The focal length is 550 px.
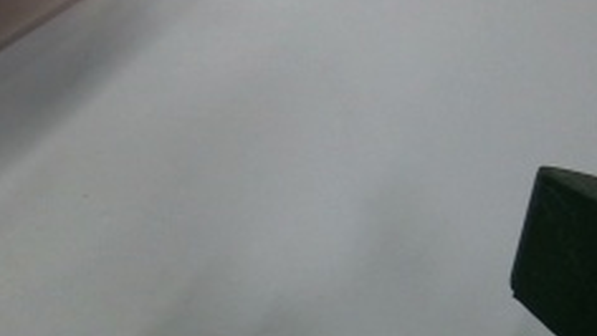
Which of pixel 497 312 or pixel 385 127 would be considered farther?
pixel 385 127

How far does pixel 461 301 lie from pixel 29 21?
163 mm

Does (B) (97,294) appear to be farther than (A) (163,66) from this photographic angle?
No

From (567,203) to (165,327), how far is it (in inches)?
3.71

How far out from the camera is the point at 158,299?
13.7 cm

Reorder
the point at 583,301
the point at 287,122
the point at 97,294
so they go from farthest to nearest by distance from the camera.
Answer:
1. the point at 287,122
2. the point at 97,294
3. the point at 583,301

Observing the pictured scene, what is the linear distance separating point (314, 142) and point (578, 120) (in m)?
0.07

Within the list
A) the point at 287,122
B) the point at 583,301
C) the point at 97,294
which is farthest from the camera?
the point at 287,122

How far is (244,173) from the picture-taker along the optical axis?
15.8 cm

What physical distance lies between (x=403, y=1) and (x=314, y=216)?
8.8 centimetres

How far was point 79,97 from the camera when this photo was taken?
17.0 cm

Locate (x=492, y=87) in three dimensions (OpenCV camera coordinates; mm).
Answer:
(57, -24, 177)

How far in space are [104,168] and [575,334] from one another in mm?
124

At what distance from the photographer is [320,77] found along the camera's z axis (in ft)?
0.58

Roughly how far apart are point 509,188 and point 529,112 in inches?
1.08

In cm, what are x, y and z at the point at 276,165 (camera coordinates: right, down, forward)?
(-0.7, -0.1, 16.0)

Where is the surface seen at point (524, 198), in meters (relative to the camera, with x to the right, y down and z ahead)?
(0.059, 0.008, 0.157)

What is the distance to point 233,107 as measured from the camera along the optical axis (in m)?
0.17

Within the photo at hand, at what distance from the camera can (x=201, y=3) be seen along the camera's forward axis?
194mm

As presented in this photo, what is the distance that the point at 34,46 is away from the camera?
0.18 metres

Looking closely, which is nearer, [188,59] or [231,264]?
[231,264]

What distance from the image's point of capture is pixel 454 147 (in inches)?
6.49

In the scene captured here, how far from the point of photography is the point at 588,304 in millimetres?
78
